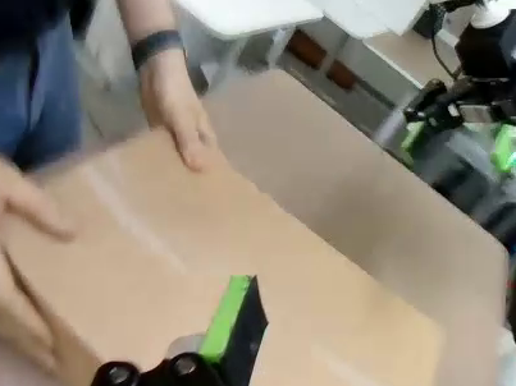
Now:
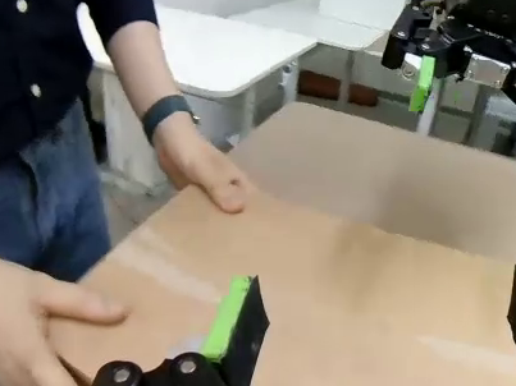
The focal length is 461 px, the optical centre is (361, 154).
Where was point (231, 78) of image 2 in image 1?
[233, 23]
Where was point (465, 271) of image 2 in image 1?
[379, 305]
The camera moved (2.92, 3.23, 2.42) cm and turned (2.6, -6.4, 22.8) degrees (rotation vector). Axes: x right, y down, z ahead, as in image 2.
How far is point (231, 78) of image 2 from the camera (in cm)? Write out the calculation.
Same point in image 1: (233, 23)
Lens distortion: too large to triangulate
Estimated depth ≈ 97.0 cm
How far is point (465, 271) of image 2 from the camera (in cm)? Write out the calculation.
Same point in image 1: (379, 305)
Lens distortion: too large to triangulate
Estimated depth ≈ 37.0 cm
